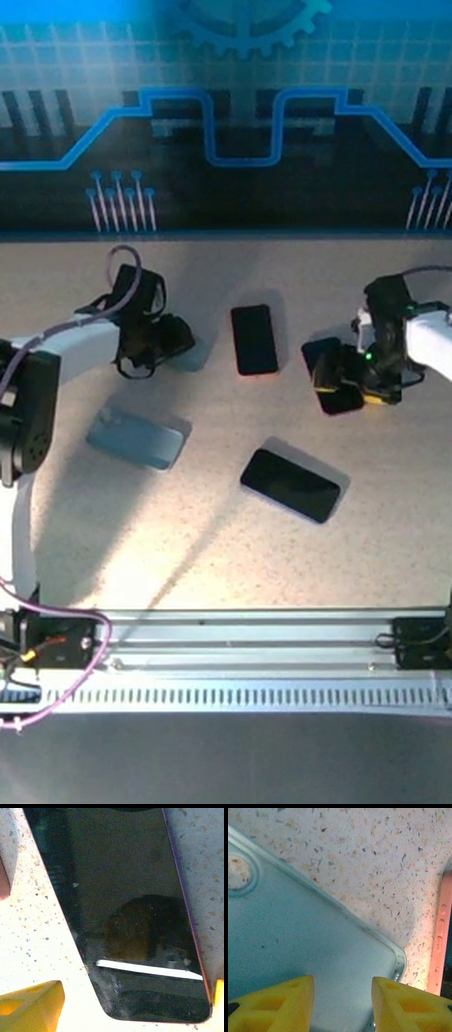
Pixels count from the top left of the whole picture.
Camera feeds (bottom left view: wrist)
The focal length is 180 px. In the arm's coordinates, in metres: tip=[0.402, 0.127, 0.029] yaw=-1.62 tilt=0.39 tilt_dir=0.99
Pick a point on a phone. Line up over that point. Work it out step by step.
Phone: at (125, 901)
Where the gripper would land: (144, 979)
Gap right in the image ~ -0.009 m
Gap up in the image ~ 0.044 m
Image right, in the arm's axes = (cos(yaw), sin(yaw)) = (cos(-1.62), sin(-1.62)) = (-0.049, -0.999)
Image up, in the arm's axes = (-sin(yaw), cos(yaw)) = (0.999, -0.049)
Move = gap right * image right + gap up * image up = -0.009 * (-0.049, -0.999) + 0.044 * (0.999, -0.049) = (0.044, 0.007) m
Goal = tip + move = (0.402, 0.127) + (0.044, 0.007) = (0.446, 0.134) m
Length of the move = sqrt(0.044**2 + 0.007**2) = 0.045 m
Already lined up (within 0.02 m)? 0.045 >= 0.02, so no
